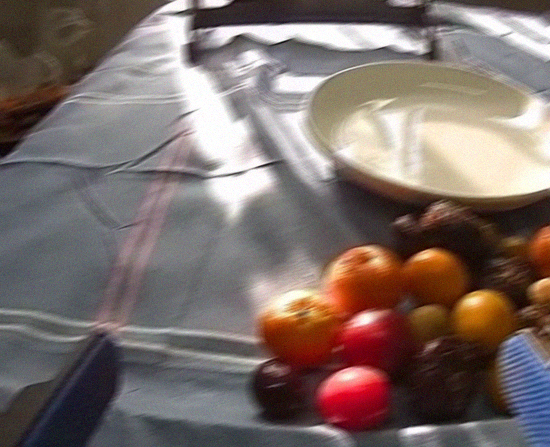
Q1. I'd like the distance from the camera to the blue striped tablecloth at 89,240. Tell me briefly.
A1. Its depth is about 33.2 centimeters.

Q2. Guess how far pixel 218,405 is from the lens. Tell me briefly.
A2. I'd say 22.4 centimeters.

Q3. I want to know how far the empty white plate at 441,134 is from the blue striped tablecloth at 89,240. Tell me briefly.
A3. Roughly 32.7 centimeters in a straight line.

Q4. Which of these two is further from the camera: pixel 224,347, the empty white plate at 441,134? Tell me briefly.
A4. Probably the empty white plate at 441,134.

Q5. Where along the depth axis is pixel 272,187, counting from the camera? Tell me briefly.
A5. The camera is 36.3 centimeters from pixel 272,187.

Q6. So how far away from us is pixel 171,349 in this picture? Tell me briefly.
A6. 25.8 centimeters.

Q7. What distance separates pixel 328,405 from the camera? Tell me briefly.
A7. Pixel 328,405 sits about 20.3 centimeters away.

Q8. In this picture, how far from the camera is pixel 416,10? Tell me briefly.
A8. The depth is 63.1 centimeters.

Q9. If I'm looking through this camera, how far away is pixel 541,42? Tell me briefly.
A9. It's 67.8 centimeters away.

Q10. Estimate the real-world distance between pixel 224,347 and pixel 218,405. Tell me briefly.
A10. Just about 4.0 centimeters.

